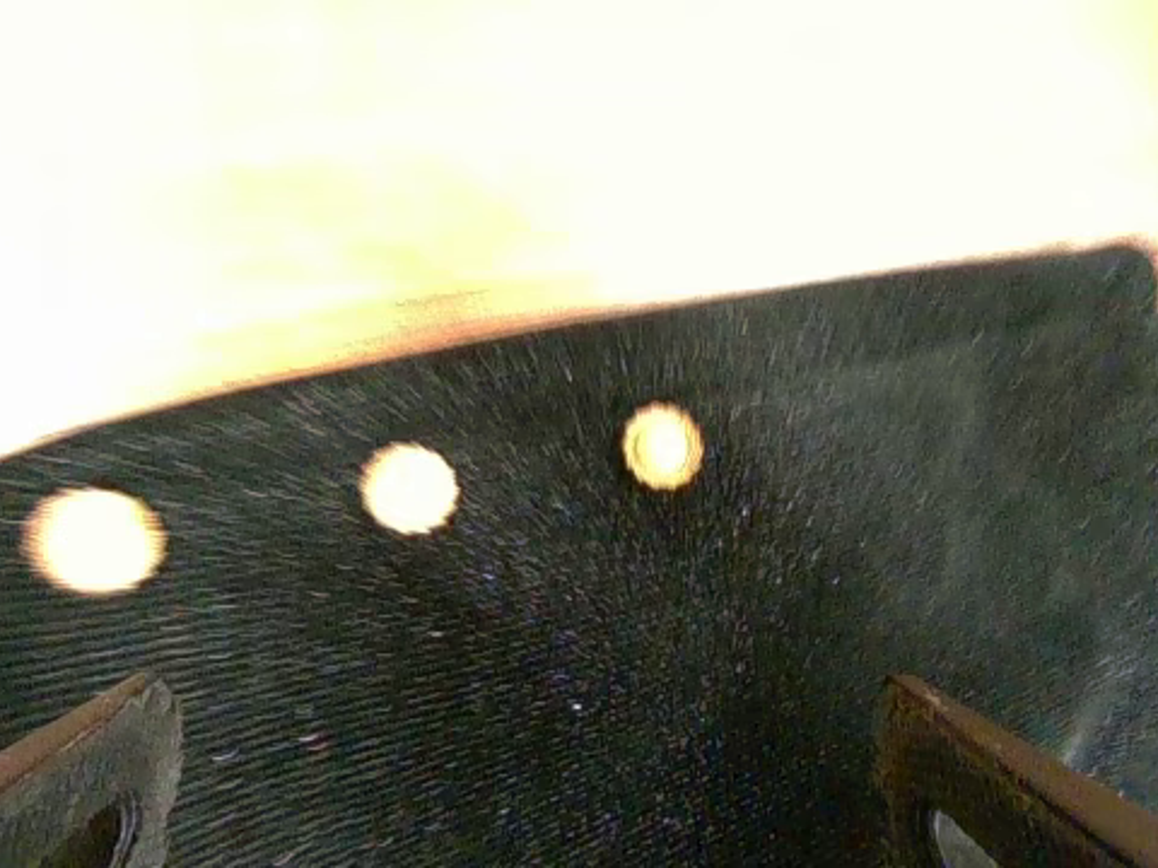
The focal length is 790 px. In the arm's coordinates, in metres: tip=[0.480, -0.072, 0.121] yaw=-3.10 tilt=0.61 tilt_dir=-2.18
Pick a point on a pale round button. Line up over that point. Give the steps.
Pale round button: pixel (411, 493)
Going straight down, the gripper lands at: (348, 566)
Error right in the picture ≈ 0.018 m
Error up in the picture ≈ 0.019 m
Picture right, in the arm's axes = (cos(yaw), sin(yaw)) = (cos(-3.10), sin(-3.10)) = (-0.999, -0.042)
Picture up, in the arm's axes = (-sin(yaw), cos(yaw)) = (0.042, -0.999)
Move = error right · picture right + error up · picture up = 0.018 · (-0.999, -0.042) + 0.019 · (0.042, -0.999) = (-0.017, -0.020) m
Goal = tip + move = (0.480, -0.072) + (-0.017, -0.020) = (0.463, -0.092) m
Length of the move = √((-0.017)² + (-0.020)²) = 0.026 m
Lined up already (within 0.02 m)? 0.026 ≥ 0.02, so no
